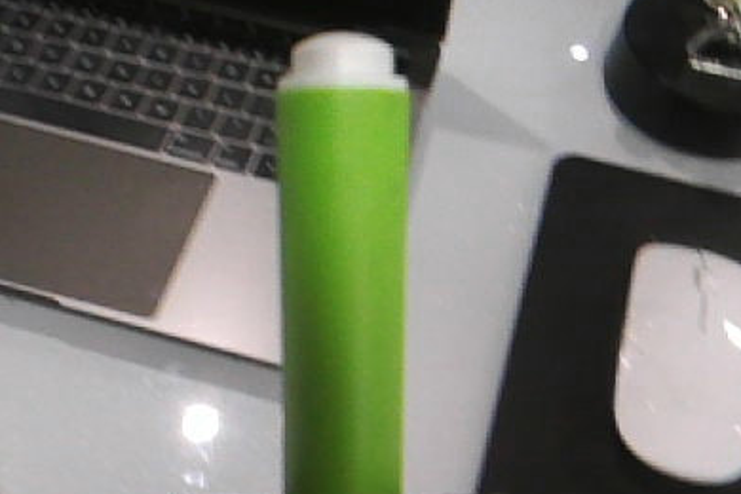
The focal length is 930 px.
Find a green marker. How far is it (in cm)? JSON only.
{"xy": [342, 103], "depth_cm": 9.2}
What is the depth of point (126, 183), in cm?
43.8
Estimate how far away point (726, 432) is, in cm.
36.2
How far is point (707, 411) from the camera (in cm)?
36.6
